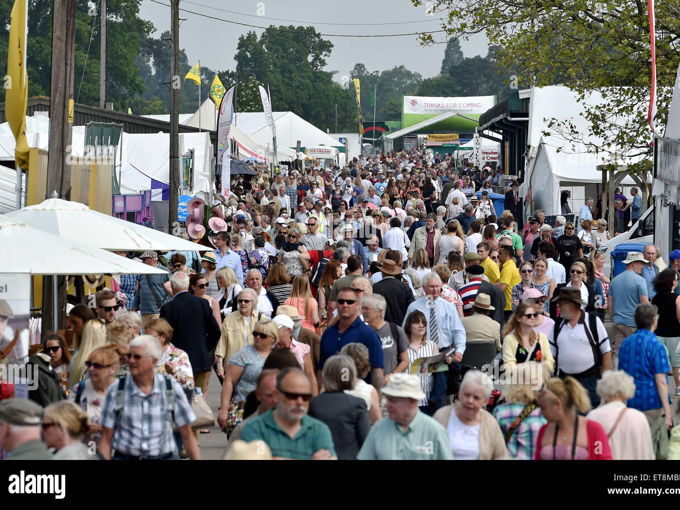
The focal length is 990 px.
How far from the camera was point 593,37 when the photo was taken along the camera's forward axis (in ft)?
67.7

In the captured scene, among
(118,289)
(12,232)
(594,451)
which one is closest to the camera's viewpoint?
(594,451)

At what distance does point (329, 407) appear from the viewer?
5.71m

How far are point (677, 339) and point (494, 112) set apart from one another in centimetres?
2925

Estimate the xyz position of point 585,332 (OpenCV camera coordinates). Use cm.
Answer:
(204, 65, 819)

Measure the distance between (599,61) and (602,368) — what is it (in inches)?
552

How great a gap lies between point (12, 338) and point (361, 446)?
239 cm

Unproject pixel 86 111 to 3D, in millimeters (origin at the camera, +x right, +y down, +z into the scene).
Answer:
(-8246, -4691, 32206)

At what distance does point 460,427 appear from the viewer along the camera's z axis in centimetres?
568

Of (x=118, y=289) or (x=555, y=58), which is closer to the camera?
(x=118, y=289)

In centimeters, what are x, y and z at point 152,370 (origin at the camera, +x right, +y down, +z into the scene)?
(-110, 68, 579)

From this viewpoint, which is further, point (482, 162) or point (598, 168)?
point (482, 162)

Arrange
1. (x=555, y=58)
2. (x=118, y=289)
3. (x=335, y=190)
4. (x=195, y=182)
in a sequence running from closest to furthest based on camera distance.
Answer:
(x=118, y=289) < (x=555, y=58) < (x=195, y=182) < (x=335, y=190)

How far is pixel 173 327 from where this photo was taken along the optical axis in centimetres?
948

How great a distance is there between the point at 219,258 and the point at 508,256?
4009 mm

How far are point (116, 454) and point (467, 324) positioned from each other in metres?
4.78

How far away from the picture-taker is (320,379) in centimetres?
760

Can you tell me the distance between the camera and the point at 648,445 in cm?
590

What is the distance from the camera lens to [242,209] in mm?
23233

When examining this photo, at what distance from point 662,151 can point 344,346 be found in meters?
10.7

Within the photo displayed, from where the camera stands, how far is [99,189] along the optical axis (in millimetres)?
14725

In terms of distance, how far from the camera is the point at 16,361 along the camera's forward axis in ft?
21.3
